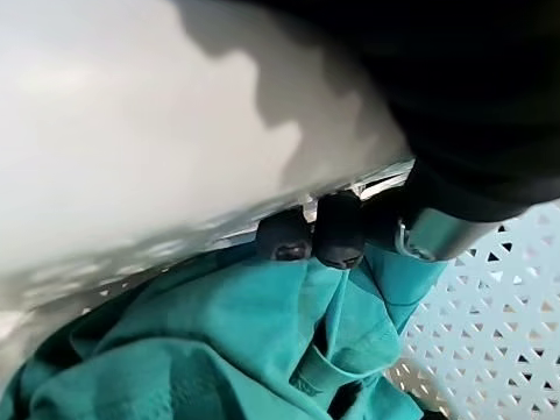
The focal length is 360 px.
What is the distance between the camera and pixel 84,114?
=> 4.9 cm.
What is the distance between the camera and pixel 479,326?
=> 21.8 cm.
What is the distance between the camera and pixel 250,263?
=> 13.9 cm.
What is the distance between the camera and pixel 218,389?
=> 10.4 cm.
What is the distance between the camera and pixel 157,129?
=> 5.5 cm.
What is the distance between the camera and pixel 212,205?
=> 6.9 cm.
